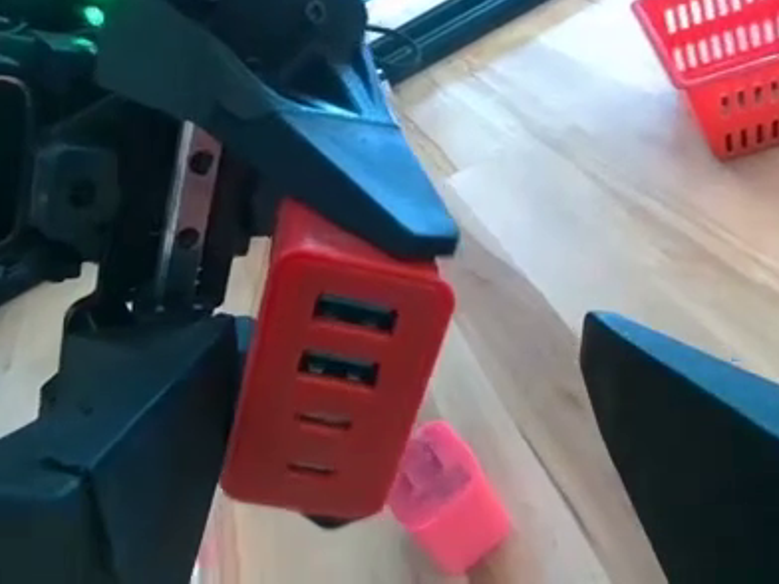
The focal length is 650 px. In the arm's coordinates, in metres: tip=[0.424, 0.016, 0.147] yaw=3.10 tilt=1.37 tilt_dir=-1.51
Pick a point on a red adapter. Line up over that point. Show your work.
Red adapter: pixel (356, 304)
Going straight down, the gripper lands at: (425, 337)
Error right in the image ≈ -0.004 m
Error up in the image ≈ -0.010 m, ignoring height (the point only appears above the landing spot because of the viewpoint)
Image right, in the arm's axes = (cos(yaw), sin(yaw)) = (cos(3.10), sin(3.10)) = (-0.999, 0.042)
Image up, in the arm's axes = (-sin(yaw), cos(yaw)) = (-0.042, -0.999)
Move = error right × image right + error up × image up = -0.004 × (-0.999, 0.042) + (-0.010) × (-0.042, -0.999) = (0.004, 0.010) m
New position = tip + move = (0.424, 0.016) + (0.004, 0.010) = (0.428, 0.026) m
Distance to move = √(0.004² + 0.010²) = 0.011 m
Lined up before the move (within 0.02 m)? 0.011 < 0.02, so yes
